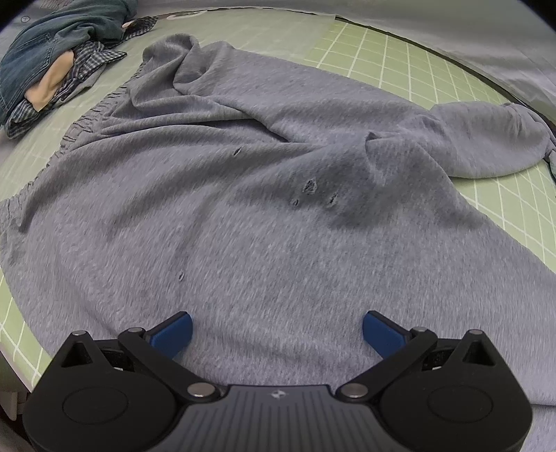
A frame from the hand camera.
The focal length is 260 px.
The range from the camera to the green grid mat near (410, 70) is 26 cm.
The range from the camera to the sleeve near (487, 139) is 19 cm.
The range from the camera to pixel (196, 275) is 15 cm.
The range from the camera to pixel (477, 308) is 14 cm.
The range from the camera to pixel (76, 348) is 7 cm.
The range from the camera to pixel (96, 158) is 17 cm.
